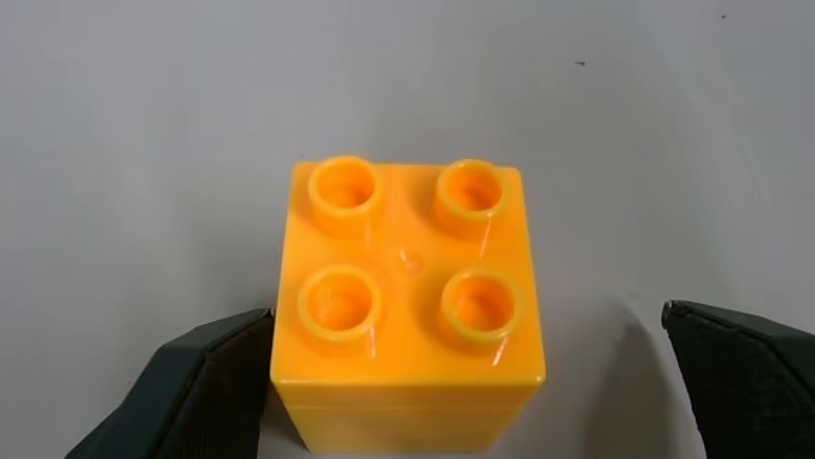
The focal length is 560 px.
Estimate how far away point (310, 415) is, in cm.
8.2
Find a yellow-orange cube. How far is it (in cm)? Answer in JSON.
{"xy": [411, 303], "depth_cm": 7.5}
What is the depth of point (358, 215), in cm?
7.6
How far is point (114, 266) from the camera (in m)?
0.11
